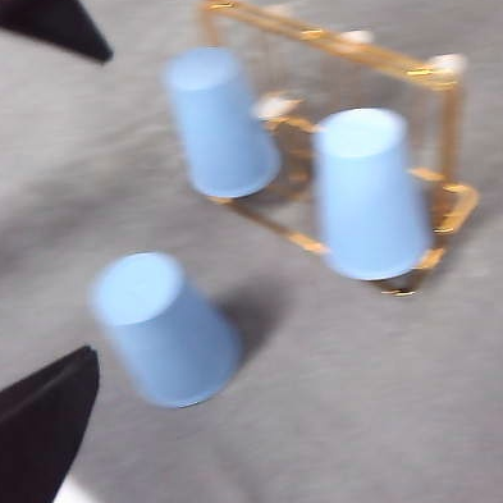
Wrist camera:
Moving forward 10 cm along where it's aimed, does the hand stay short of the cupholder?
=> yes
What's the lateral misalignment of the cupholder relative to the jaws? Report lengths in centimetres.
=> right by 8.5 cm
How should I move, left or right, to get my gripper in line with the table cup?
=> left
